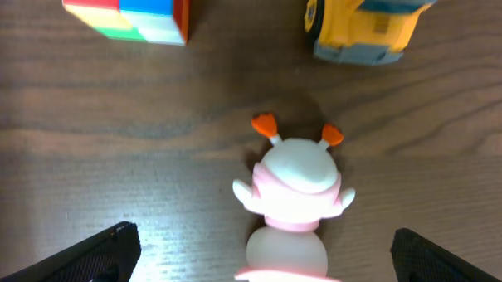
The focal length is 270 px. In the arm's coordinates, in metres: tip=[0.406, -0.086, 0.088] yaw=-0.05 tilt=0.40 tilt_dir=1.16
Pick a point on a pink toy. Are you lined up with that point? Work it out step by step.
Pink toy: pixel (294, 187)
Going straight down, the gripper lands at: (246, 199)
Error right in the image ≈ 0.027 m
Error up in the image ≈ 0.010 m
Image right, in the arm's axes = (cos(yaw), sin(yaw)) = (cos(-0.05), sin(-0.05)) = (0.999, -0.050)
Image up, in the arm's axes = (-sin(yaw), cos(yaw)) = (0.050, 0.999)
Move = error right · image right + error up · image up = 0.027 · (0.999, -0.050) + 0.010 · (0.050, 0.999) = (0.027, 0.009) m
Goal = tip + move = (0.406, -0.086) + (0.027, 0.009) = (0.433, -0.077) m
Distance to move = √(0.027² + 0.009²) = 0.028 m
Lined up (within 0.02 m)? 0.028 ≥ 0.02, so no
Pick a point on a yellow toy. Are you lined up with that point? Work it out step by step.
Yellow toy: pixel (365, 29)
Going straight down, the gripper lands at: (246, 199)
Error right in the image ≈ 0.063 m
Error up in the image ≈ 0.097 m
Image right, in the arm's axes = (cos(yaw), sin(yaw)) = (cos(-0.05), sin(-0.05)) = (0.999, -0.050)
Image up, in the arm's axes = (-sin(yaw), cos(yaw)) = (0.050, 0.999)
Move = error right · image right + error up · image up = 0.063 · (0.999, -0.050) + 0.097 · (0.050, 0.999) = (0.068, 0.094) m
Goal = tip + move = (0.406, -0.086) + (0.068, 0.094) = (0.474, 0.008) m
Distance to move = √(0.068² + 0.094²) = 0.116 m
Lined up (within 0.02 m)? 0.116 ≥ 0.02, so no
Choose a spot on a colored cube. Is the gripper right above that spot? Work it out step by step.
Colored cube: pixel (134, 17)
Going straight down, the gripper lands at: (246, 199)
Error right in the image ≈ -0.058 m
Error up in the image ≈ 0.097 m
Image right, in the arm's axes = (cos(yaw), sin(yaw)) = (cos(-0.05), sin(-0.05)) = (0.999, -0.050)
Image up, in the arm's axes = (-sin(yaw), cos(yaw)) = (0.050, 0.999)
Move = error right · image right + error up · image up = -0.058 · (0.999, -0.050) + 0.097 · (0.050, 0.999) = (-0.053, 0.100) m
Goal = tip + move = (0.406, -0.086) + (-0.053, 0.100) = (0.353, 0.014) m
Distance to move = √((-0.053)² + 0.100²) = 0.113 m
Lined up (within 0.02 m)? 0.113 ≥ 0.02, so no
